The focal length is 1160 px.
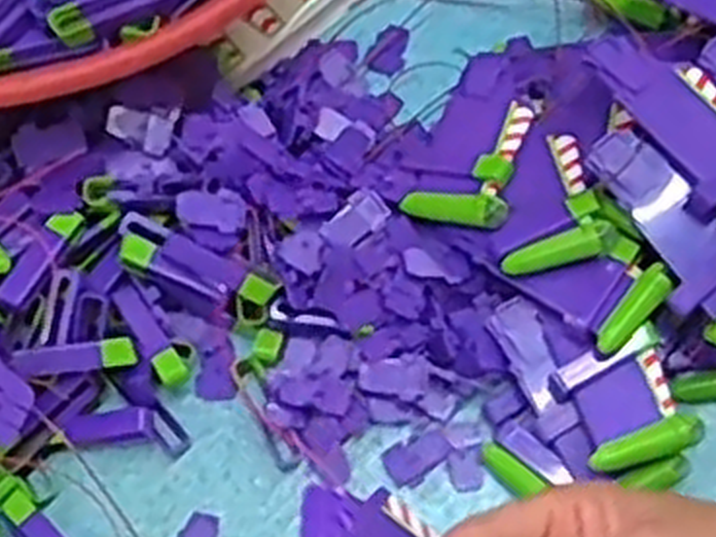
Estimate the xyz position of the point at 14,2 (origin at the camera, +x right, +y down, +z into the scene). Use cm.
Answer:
(-12.7, -9.8, 44.5)

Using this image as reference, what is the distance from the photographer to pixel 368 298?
0.457 meters

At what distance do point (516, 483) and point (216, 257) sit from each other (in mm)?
145

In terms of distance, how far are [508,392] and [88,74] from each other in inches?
7.82

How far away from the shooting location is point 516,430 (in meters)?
0.443

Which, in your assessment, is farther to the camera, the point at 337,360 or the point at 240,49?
the point at 240,49

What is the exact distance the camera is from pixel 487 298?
0.461 meters

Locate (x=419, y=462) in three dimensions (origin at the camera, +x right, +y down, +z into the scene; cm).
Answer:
(2.4, 7.6, 45.1)

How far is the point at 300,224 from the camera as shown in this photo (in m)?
0.456

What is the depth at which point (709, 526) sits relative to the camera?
333 mm

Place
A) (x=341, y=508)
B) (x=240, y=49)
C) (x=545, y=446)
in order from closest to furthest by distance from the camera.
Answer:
1. (x=341, y=508)
2. (x=545, y=446)
3. (x=240, y=49)

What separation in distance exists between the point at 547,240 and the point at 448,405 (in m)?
0.076

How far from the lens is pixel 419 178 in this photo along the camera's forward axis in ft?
1.554

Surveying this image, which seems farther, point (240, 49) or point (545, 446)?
point (240, 49)

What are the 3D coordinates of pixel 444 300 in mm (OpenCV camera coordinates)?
(35, 13, 462)

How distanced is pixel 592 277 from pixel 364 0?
0.179 meters

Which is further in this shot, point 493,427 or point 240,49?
point 240,49

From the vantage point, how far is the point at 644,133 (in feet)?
1.460

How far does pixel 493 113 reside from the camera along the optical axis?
1.585ft

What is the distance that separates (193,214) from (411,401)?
4.38 inches

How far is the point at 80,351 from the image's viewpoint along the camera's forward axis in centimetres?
44.0

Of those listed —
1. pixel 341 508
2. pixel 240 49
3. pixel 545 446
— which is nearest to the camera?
pixel 341 508

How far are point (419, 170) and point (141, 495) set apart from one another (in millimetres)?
169
